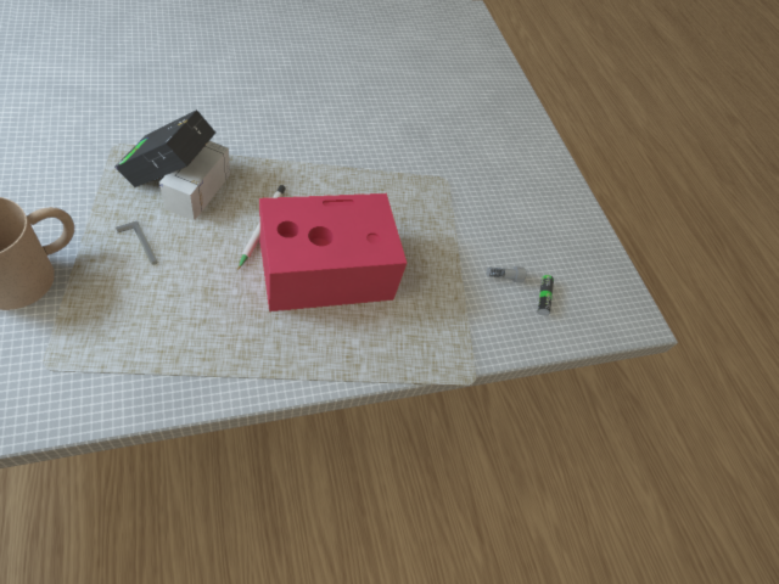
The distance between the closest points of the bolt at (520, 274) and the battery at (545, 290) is 2.1 cm.
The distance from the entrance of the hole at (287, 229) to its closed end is 2.1 cm.
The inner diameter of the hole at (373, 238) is 1.4 cm.
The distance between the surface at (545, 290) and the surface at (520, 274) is 3.5 cm.
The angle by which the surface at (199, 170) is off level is 1 deg.
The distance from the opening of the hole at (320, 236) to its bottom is 1.9 cm.
